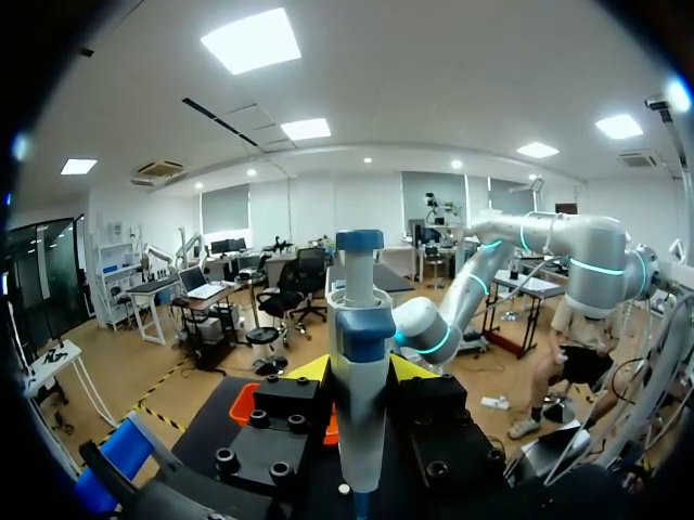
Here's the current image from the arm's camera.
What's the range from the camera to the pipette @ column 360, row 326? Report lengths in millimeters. 76 mm
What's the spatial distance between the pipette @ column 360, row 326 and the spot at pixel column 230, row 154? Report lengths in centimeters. 407.1 cm
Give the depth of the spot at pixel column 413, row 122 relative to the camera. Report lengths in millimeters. 2517 mm
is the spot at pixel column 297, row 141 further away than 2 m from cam yes
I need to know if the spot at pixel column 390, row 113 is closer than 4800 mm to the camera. yes
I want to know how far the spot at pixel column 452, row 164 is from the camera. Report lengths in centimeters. 410.2 cm
